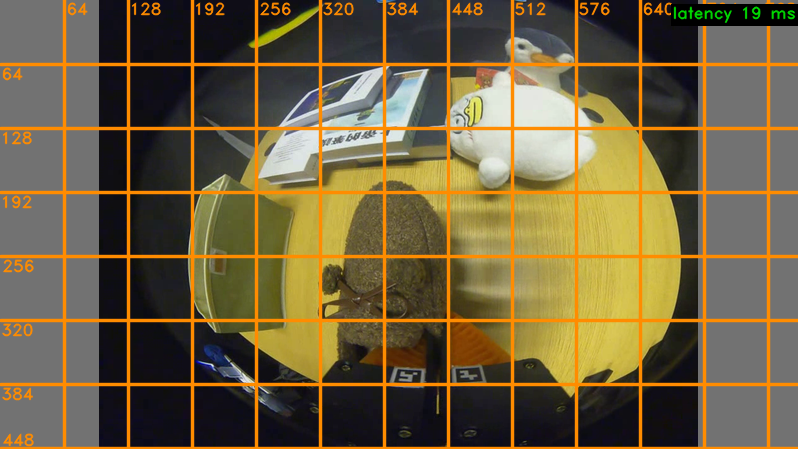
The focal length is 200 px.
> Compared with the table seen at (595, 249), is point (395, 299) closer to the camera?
yes
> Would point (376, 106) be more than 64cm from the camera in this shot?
no
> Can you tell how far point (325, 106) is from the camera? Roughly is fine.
31cm from the camera.
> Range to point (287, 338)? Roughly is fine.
About 31cm from the camera.
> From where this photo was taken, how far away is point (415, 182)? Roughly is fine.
It's about 31cm away.
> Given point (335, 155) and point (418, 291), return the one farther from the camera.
Point (335, 155) is the more distant one.
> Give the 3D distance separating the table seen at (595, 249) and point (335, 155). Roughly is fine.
~43cm
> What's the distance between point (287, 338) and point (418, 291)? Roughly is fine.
Just about 40cm.
